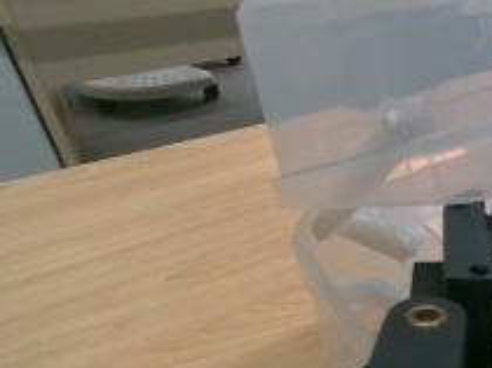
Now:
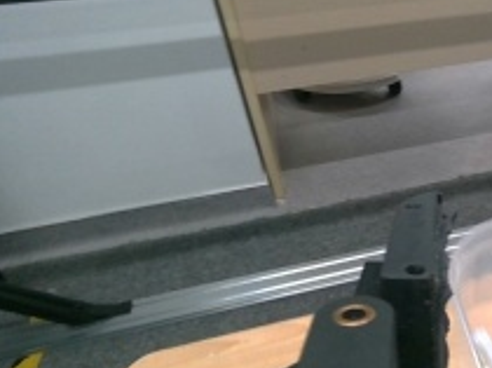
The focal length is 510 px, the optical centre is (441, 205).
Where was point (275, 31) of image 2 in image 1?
[57, 19]
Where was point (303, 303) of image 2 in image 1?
hidden
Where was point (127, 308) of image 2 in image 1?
out of view
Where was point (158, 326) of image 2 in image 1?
out of view
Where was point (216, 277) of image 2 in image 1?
hidden
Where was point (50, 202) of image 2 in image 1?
out of view
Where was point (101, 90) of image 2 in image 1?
out of view
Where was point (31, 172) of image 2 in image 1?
out of view
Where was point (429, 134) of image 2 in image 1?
hidden
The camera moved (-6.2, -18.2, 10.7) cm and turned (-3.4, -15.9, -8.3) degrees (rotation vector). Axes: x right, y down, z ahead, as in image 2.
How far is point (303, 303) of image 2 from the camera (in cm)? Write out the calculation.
Match in image 1: hidden, so can't triangulate
Estimated depth ~ 115.3 cm
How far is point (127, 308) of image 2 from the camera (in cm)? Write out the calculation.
Match in image 1: out of view, so can't triangulate
Estimated depth ~ 112.4 cm
